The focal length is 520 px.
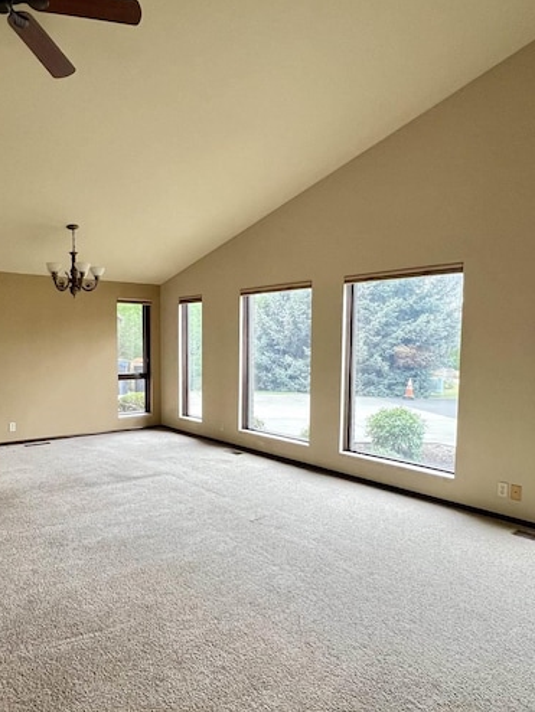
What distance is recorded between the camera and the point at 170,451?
645 centimetres

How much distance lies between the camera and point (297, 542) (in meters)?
3.67

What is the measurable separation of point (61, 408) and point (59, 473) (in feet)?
6.81

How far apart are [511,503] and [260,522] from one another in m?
2.00

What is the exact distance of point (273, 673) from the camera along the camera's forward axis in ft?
7.13

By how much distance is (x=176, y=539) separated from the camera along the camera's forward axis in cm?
362

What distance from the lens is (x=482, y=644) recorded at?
250 cm

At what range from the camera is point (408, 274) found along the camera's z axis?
491 centimetres

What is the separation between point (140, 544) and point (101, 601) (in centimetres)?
83

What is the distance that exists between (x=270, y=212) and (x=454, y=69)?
2.41 metres

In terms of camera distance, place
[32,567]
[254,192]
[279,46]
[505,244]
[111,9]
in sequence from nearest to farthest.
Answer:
[111,9] < [32,567] < [279,46] < [505,244] < [254,192]

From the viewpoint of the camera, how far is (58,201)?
16.6 ft

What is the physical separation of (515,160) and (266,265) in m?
2.81

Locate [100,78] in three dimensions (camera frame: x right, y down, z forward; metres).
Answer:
(-1.18, -1.91, 3.58)

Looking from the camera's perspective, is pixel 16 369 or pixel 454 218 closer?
pixel 454 218

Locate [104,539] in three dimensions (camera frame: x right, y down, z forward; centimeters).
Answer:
(-118, 133, 355)

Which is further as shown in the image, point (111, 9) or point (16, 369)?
point (16, 369)

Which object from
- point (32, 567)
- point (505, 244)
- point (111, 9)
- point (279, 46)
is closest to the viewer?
point (111, 9)

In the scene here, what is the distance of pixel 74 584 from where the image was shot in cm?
287

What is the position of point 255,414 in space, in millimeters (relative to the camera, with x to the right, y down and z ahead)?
(-188, 780, 6725)

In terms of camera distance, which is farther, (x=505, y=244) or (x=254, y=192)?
(x=254, y=192)

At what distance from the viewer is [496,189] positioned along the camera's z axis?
434 centimetres

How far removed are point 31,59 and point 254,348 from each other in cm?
411
